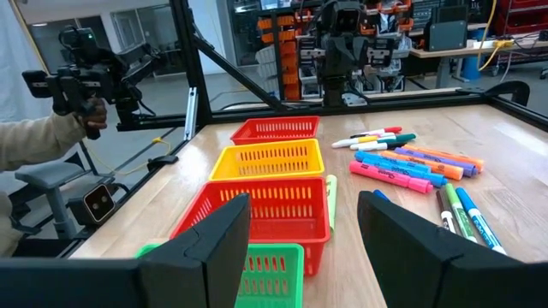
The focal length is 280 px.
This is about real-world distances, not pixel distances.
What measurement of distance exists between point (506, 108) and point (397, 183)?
0.421 meters

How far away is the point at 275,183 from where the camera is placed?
0.343m

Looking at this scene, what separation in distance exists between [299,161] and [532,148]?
0.382 meters

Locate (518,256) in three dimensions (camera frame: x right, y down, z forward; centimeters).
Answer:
(23.3, 9.7, 26.5)

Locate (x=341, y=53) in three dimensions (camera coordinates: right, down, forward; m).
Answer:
(0.118, -0.185, 0.502)

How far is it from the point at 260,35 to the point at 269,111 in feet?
7.529

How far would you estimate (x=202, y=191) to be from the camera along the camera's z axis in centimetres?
33.9

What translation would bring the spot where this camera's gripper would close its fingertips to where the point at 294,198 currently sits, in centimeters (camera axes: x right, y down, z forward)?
(1.2, 3.5, 23.8)

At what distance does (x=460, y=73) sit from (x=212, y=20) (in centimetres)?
396.8

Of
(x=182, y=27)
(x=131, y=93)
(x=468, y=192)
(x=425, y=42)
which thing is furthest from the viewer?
(x=425, y=42)

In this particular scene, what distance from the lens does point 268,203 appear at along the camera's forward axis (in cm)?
35.3

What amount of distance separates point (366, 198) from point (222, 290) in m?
0.057

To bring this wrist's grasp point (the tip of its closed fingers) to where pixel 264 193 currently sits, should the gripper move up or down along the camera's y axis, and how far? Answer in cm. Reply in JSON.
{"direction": "down", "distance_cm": 3.0}

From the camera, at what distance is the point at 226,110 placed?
828 mm

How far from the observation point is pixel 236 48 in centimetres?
491.6

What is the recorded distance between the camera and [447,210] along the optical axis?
32.4cm

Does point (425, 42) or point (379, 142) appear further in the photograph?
point (425, 42)

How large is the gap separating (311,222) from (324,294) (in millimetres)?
105

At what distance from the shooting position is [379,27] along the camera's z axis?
6.778 feet

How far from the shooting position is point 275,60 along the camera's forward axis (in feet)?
9.040

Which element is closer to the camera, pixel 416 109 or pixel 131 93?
pixel 416 109

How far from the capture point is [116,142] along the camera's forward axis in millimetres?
3248

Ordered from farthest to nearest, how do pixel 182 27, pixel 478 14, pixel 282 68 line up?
pixel 478 14 → pixel 282 68 → pixel 182 27

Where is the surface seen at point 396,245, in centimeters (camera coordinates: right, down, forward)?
(3.4, 2.6, 7.8)

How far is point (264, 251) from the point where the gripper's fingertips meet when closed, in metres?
0.147

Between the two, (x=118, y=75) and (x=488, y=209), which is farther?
(x=118, y=75)

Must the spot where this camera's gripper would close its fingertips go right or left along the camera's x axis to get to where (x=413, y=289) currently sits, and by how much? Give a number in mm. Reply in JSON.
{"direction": "right", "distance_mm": 25}
